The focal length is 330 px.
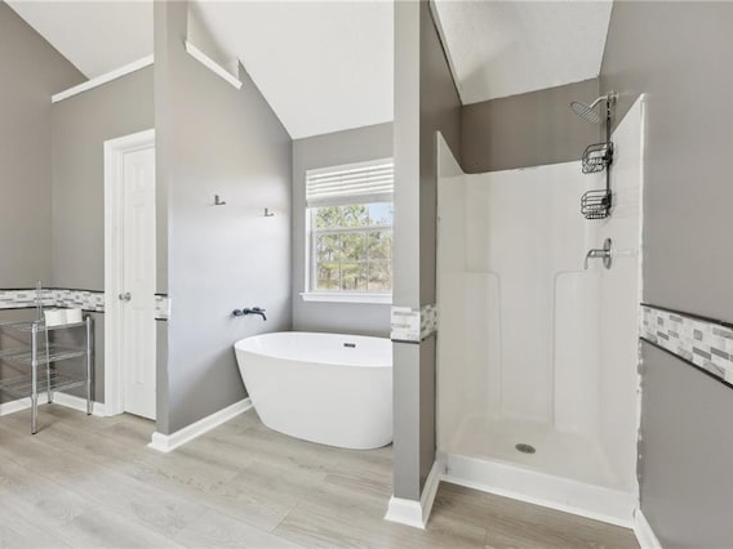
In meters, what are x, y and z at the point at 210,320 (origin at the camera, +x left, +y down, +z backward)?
(1.14, 0.34, -2.44)

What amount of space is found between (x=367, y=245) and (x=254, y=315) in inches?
46.3

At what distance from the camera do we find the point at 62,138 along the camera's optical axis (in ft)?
9.37

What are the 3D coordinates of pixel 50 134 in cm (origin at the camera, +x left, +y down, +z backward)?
(274, -121, -291)

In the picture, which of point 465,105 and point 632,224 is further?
point 465,105

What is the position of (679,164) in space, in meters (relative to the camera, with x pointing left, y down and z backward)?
(-1.01, -0.35, -1.05)

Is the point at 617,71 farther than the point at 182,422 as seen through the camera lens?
No

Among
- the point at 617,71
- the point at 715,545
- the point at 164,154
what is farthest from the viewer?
the point at 164,154

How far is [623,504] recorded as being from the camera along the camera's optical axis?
1446 mm

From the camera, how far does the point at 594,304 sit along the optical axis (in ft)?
6.94

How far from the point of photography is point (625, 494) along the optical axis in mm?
1449

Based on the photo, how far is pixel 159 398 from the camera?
2.15 meters

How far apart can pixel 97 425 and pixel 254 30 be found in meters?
3.16

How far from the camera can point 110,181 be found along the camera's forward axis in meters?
2.61

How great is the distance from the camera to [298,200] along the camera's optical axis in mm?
3290

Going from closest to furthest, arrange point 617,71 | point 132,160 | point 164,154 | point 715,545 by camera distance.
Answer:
point 715,545 < point 617,71 < point 164,154 < point 132,160

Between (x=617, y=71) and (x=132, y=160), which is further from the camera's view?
(x=132, y=160)

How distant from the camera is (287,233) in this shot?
325 centimetres

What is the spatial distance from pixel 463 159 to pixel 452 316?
124 cm

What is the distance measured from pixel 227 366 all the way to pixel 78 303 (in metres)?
1.42

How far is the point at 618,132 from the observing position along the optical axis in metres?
1.61

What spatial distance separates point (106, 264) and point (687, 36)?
11.3ft

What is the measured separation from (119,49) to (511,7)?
3084 mm
